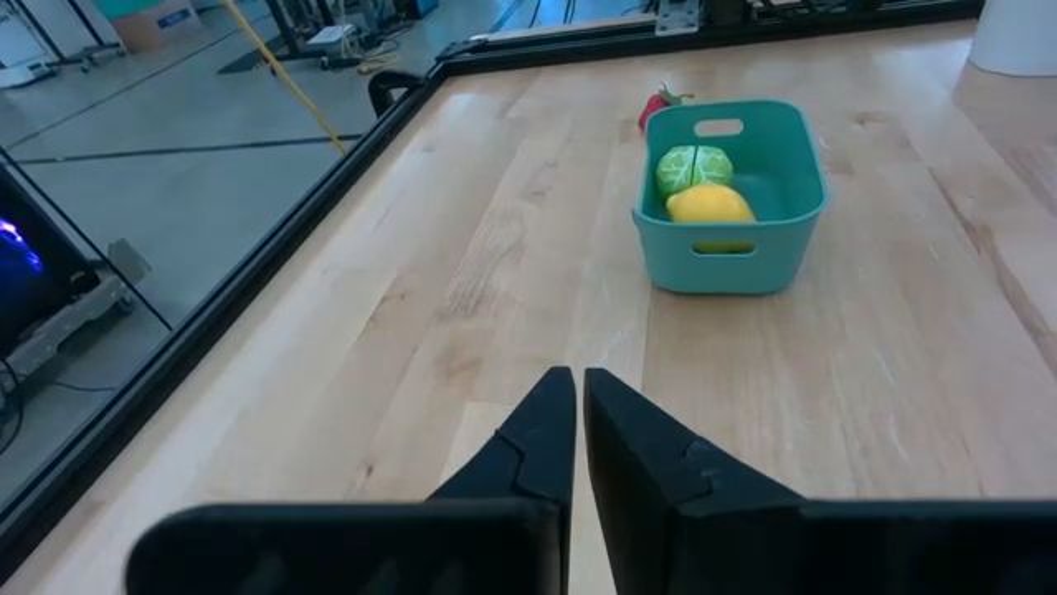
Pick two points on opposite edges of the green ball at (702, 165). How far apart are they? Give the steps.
Actual size ≈ 5.1 cm
Opposite edges: (656, 176), (729, 159)
Size in the image = √((729 - 656)² + (176 - 159)²) = 75 px
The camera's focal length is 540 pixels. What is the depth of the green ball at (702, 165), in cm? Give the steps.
Depth = focal length · actual size / size in the image = 540 · 5.1 / 75 = 36.7 cm
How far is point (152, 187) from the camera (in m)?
3.08
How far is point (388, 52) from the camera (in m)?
4.27
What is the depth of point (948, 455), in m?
0.23
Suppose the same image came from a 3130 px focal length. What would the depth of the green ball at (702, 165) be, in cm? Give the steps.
Depth = focal length · actual size / size in the image = 3130 · 5.1 / 75 = 212.8 cm
